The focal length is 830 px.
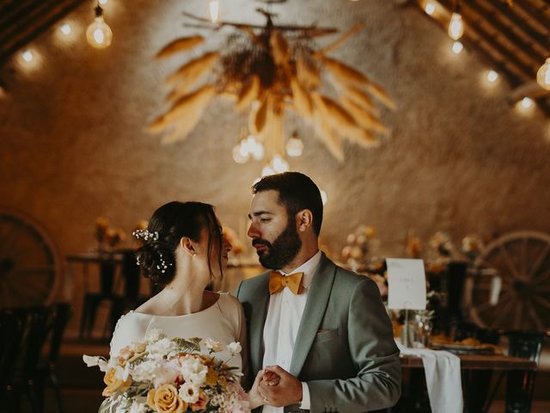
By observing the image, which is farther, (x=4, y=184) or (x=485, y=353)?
(x=4, y=184)

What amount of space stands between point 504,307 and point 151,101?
535 cm

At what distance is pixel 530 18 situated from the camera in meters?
9.35

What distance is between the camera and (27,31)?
34.5 ft

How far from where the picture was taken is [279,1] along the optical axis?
11.1 meters

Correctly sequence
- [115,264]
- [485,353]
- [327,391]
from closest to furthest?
[327,391] → [485,353] → [115,264]

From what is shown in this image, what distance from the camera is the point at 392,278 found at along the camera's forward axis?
12.5 ft

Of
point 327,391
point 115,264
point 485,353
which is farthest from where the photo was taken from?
point 115,264

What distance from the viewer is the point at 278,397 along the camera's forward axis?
2.36m

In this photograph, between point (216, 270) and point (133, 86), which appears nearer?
point (216, 270)

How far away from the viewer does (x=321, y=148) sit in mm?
11086

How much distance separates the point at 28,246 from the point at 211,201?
2.38 m

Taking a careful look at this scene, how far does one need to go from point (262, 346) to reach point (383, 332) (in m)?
0.40

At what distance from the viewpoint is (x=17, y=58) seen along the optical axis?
10.7 m

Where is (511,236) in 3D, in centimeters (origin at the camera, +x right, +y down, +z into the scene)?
(308, 39, 1084)

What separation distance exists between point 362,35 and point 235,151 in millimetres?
2480

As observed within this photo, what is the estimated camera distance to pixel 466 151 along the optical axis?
1120 centimetres

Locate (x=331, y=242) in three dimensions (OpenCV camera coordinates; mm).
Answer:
(742, 470, 10992)

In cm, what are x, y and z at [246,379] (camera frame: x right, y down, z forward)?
(-9, 56, 271)

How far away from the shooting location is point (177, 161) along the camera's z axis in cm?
1091

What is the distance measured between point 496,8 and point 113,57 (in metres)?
4.84

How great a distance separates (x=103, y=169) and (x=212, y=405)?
8.90 metres

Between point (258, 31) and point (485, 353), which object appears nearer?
point (485, 353)
